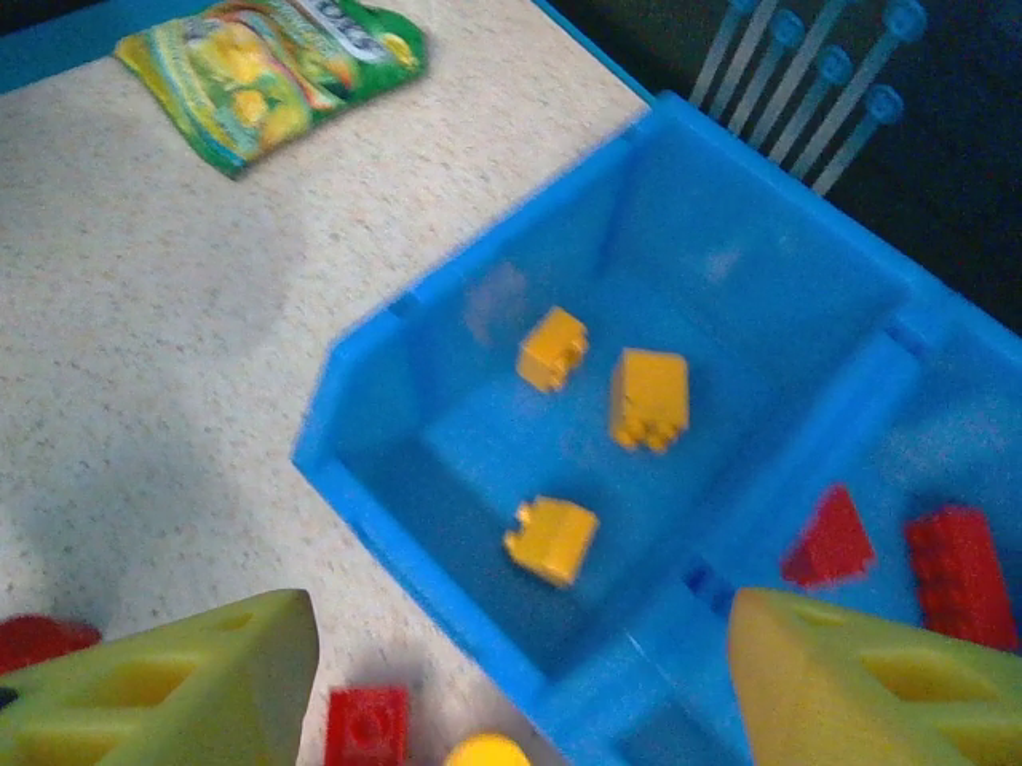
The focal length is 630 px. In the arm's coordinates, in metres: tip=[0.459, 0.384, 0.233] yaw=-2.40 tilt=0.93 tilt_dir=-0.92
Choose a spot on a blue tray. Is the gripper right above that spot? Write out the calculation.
Blue tray: at (419, 514)
Where the gripper would land: (467, 678)
Gap right in the image ~ -0.026 m
Gap up in the image ~ 0.075 m
Image right, in the arm's axes = (cos(yaw), sin(yaw)) = (cos(-2.40), sin(-2.40)) = (-0.737, -0.675)
Image up, in the arm's axes = (-sin(yaw), cos(yaw)) = (0.675, -0.737)
Move = gap right * image right + gap up * image up = -0.026 * (-0.737, -0.675) + 0.075 * (0.675, -0.737) = (0.070, -0.038) m
Target = tip + move = (0.459, 0.384) + (0.070, -0.038) = (0.529, 0.346) m
Distance to move = sqrt(0.070**2 + (-0.038)**2) = 0.080 m
Lined up (within 0.02 m)? 0.080 >= 0.02, so no
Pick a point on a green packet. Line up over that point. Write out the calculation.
Green packet: at (264, 66)
Where the gripper would land: (467, 678)
Gap right in the image ~ -0.142 m
Gap up in the image ~ 0.354 m
Image right, in the arm's axes = (cos(yaw), sin(yaw)) = (cos(-2.40), sin(-2.40)) = (-0.737, -0.675)
Image up, in the arm's axes = (-sin(yaw), cos(yaw)) = (0.675, -0.737)
Move = gap right * image right + gap up * image up = -0.142 * (-0.737, -0.675) + 0.354 * (0.675, -0.737) = (0.344, -0.165) m
Target = tip + move = (0.459, 0.384) + (0.344, -0.165) = (0.803, 0.219) m
Distance to move = sqrt(0.344**2 + (-0.165)**2) = 0.382 m
Lined up before moving (within 0.02 m)? 0.382 >= 0.02, so no
